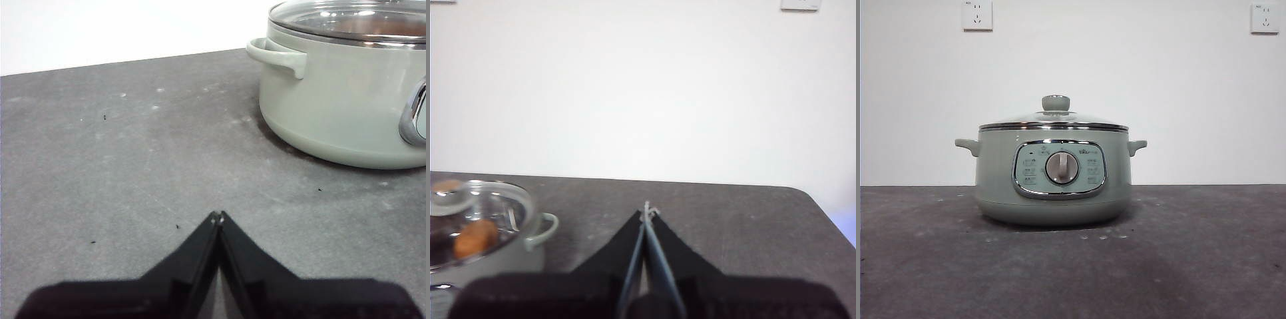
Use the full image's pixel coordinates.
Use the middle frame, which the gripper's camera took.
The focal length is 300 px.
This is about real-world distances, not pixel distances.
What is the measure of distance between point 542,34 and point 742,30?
486mm

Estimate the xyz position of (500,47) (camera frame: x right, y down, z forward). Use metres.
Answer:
(-0.373, -0.280, 0.760)

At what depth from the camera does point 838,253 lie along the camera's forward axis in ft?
1.998

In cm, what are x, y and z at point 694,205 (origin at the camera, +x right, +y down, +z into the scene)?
(11.8, 12.1, 76.6)

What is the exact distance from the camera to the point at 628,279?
0.082 metres

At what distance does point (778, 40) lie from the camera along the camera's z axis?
716mm

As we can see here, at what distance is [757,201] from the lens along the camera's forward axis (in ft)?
2.609

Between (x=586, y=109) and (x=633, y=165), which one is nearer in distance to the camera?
(x=586, y=109)

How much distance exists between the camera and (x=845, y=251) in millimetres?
616

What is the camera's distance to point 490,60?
774mm

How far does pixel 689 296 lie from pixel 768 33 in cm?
77.5

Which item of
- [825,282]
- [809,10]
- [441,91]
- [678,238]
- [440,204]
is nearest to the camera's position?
[678,238]

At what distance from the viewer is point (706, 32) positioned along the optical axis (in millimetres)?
722

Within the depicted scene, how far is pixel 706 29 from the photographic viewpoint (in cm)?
71.9

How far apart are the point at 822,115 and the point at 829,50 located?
160 millimetres

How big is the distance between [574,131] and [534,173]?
192 mm

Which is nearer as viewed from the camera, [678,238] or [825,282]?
[678,238]
